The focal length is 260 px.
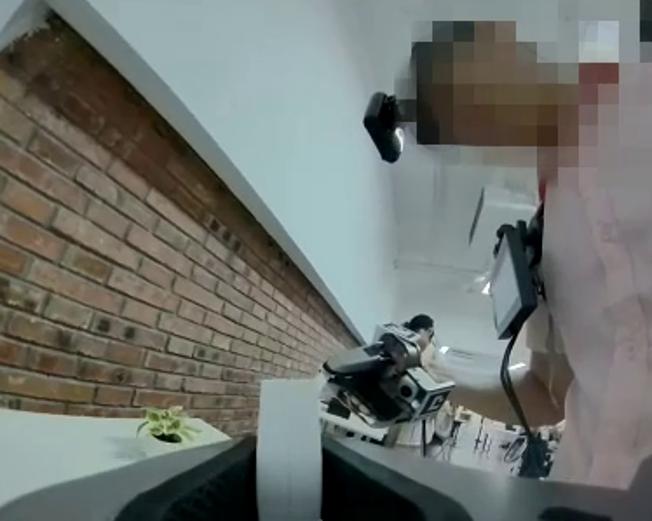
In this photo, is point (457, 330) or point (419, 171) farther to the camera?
point (457, 330)

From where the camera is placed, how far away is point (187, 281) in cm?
72.5

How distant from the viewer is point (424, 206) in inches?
119.65

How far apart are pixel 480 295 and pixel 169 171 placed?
177.54 inches

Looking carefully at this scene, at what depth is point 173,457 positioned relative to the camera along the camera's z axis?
0.221 ft

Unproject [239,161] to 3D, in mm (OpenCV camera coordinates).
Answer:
(-232, -284, 704)

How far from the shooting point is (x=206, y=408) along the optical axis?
804mm

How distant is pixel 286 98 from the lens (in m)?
0.886

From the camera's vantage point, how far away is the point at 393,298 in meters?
4.260

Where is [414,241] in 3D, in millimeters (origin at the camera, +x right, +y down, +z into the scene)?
(1226, -284, 3700)

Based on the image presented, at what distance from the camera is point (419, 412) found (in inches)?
12.40

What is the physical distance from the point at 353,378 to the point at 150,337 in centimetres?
58.2

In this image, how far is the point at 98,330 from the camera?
0.460 m

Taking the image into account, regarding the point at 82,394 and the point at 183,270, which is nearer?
the point at 82,394

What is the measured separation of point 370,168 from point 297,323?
4.297ft

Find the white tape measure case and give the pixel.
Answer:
(290, 504)

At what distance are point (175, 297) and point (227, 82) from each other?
0.612 metres

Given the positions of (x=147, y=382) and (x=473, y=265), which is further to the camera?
(x=473, y=265)
